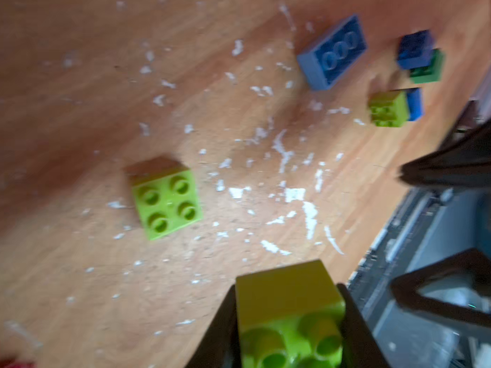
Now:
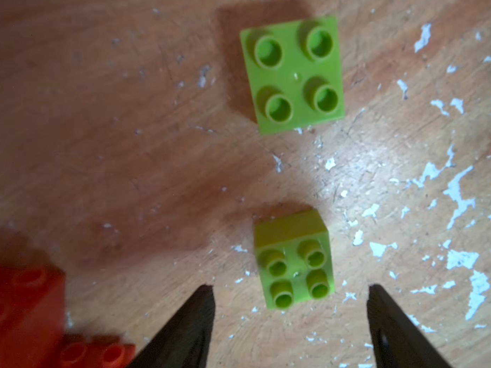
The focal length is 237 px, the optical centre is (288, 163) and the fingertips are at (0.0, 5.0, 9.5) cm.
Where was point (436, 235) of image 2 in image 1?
[274, 178]
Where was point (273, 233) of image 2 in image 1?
[146, 179]
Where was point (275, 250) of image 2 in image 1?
[149, 186]
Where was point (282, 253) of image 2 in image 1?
[156, 187]
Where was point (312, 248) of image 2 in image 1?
[180, 180]
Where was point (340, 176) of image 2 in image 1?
[198, 138]
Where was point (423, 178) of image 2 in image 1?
[257, 138]
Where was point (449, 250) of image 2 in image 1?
[285, 188]
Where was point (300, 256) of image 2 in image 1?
[171, 189]
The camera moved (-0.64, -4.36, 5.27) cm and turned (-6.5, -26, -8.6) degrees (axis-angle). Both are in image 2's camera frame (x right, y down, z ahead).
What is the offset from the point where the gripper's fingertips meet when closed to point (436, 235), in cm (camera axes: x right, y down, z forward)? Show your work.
Match in image 1: (274, 178)
Lens distortion: small
With the camera's turn undone = (274, 178) rotated by (6.5, 26, 8.6) degrees = (386, 157)
Parallax in y = 157 − 235 = -78 px
Pixels from centre = 157 − 163 = -6 px
Depth = (focal length × move down − pixels from centre × move ahead) ÷ parallax = (237 × (-4.36) − (-6) × 5.27) ÷ (-78) = (-1033.32 − (-31.62)) ÷ (-78) = -1001.7 ÷ (-78) = 12.8 cm
Right of the camera ≈ 8.0 cm
Down from the camera ≈ 3.7 cm
Offset = (right, down, depth) − fingertips = (8.0, 3.7, 12.8) − (0.0, 5.0, 9.5) = (8.0, -1.3, 3.3) cm
Between the fingers? no
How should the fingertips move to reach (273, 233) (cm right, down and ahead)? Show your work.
Match in image 1: (146, 179)
Lens distortion: small
With the camera's turn undone = (146, 179) rotated by (6.5, 26, 8.6) degrees = (268, 140)
Parallax in y = 140 − 233 = -93 px
Pixels from centre = 140 − 163 = -23 px
Depth = (focal length × move down − pixels from centre × move ahead) ÷ parallax = (237 × (-4.36) − (-23) × 5.27) ÷ (-93) = (-1033.32 − (-121.21)) ÷ (-93) = -912.11 ÷ (-93) = 9.8 cm
Right of the camera ≈ -0.7 cm
Down from the camera ≈ 2.7 cm
Offset = (right, down, depth) − fingertips = (-0.7, 2.7, 9.8) − (0.0, 5.0, 9.5) = (-0.7, -2.3, 0.3) cm
Between the fingers? no
